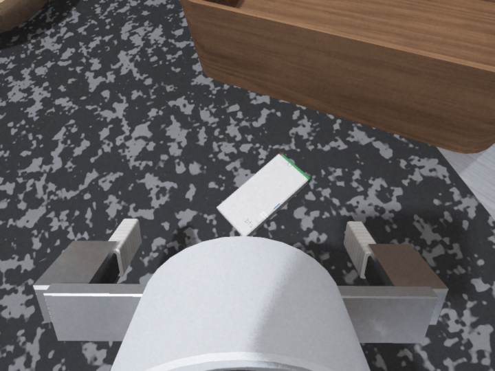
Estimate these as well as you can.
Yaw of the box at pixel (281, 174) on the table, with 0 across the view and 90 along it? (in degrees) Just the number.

42

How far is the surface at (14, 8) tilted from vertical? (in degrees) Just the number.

12

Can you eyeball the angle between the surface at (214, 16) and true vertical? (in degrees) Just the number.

0

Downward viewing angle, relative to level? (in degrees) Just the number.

66

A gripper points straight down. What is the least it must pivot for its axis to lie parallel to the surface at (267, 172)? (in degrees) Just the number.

90

